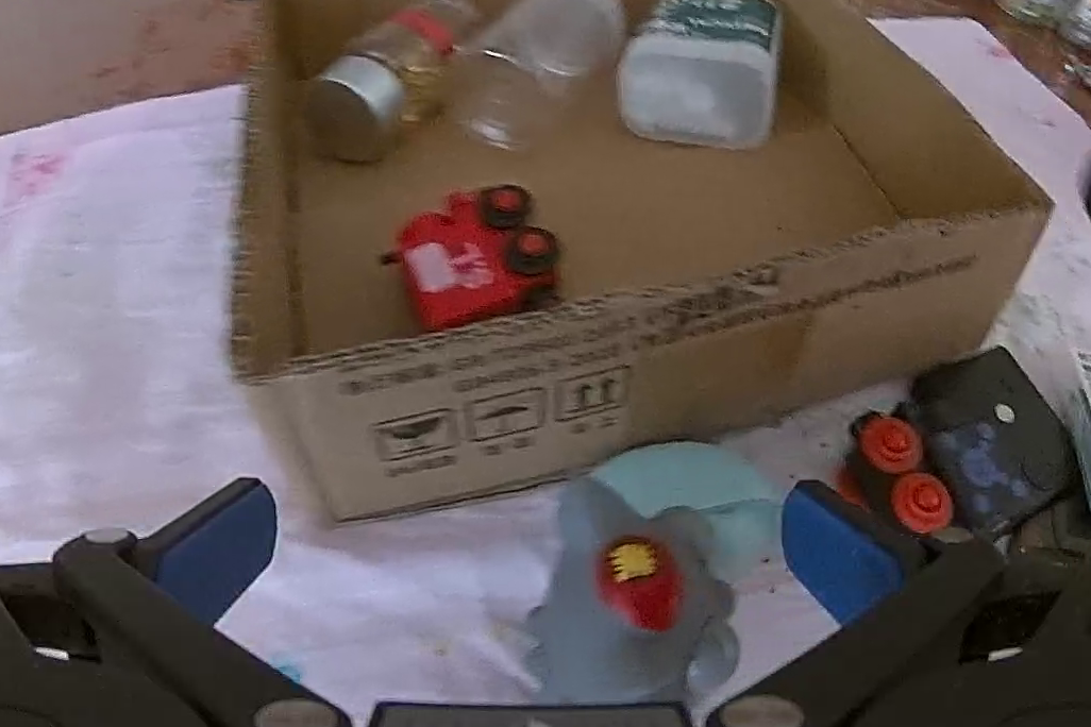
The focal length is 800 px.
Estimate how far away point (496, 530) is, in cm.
22.8
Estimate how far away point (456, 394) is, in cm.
19.3
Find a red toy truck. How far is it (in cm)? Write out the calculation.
Location: (475, 259)
Opposite edges: (410, 299), (536, 227)
Size in the image = sqrt((536 - 410)^2 + (299 - 227)^2) = 145 px
Actual size ≈ 4.6 cm
Depth = focal length * actual size / size in the image = 800 * 4.6 / 145 = 25.4 cm
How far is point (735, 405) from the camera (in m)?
0.235
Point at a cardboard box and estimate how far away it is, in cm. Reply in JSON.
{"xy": [729, 288], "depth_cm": 19.4}
